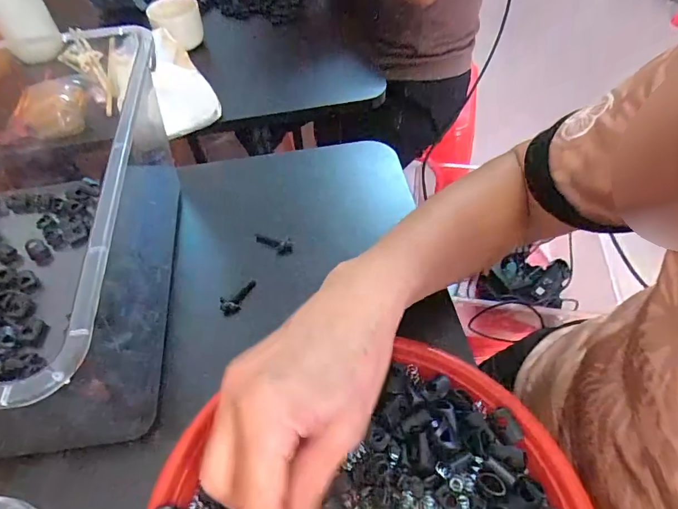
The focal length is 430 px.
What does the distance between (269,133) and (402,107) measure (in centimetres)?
36.4

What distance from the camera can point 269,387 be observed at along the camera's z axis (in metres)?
0.190

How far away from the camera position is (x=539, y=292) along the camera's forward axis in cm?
74.4

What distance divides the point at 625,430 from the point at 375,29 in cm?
62.3

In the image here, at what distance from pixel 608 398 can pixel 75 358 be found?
1.080 ft

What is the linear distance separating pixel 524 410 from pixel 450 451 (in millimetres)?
54

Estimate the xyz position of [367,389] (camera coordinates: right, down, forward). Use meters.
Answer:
(0.013, 0.065, 0.210)

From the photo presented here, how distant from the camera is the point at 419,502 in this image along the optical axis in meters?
0.250

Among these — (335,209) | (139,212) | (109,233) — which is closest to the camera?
(109,233)

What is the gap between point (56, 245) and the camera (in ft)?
1.270

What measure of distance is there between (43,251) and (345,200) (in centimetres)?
30.5

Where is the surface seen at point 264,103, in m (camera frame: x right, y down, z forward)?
(-0.133, -0.265, 0.755)

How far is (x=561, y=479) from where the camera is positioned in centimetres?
25.0

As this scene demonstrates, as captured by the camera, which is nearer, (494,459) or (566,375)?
(494,459)

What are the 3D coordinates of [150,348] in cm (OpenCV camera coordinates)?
(-13.8, 6.8, 30.7)

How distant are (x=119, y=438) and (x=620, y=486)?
32.3 centimetres

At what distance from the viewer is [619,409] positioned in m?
0.297

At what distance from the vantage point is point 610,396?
12.18 inches

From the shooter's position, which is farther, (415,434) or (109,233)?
(415,434)

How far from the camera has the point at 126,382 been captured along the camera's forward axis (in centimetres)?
28.9

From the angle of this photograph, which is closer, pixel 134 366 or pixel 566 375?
pixel 134 366

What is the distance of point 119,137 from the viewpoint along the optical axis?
0.251m

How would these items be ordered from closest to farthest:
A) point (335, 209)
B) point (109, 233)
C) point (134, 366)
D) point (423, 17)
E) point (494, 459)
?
point (109, 233)
point (494, 459)
point (134, 366)
point (335, 209)
point (423, 17)
